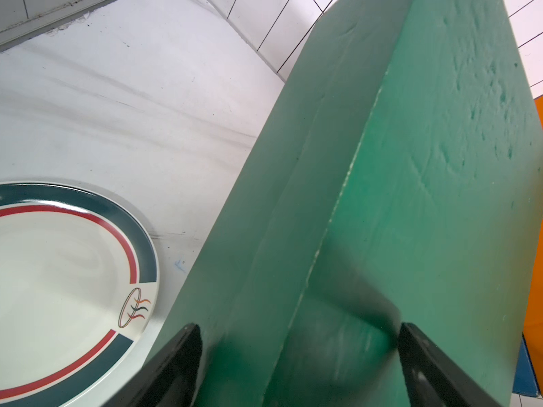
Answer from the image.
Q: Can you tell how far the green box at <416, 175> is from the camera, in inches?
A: 3.6 in
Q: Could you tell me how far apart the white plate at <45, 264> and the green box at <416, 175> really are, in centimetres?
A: 30.1 cm
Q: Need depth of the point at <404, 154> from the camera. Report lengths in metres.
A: 0.086 m
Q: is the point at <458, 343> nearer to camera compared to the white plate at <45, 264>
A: Yes
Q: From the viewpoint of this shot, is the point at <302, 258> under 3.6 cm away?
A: No
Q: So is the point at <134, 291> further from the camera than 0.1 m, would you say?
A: Yes
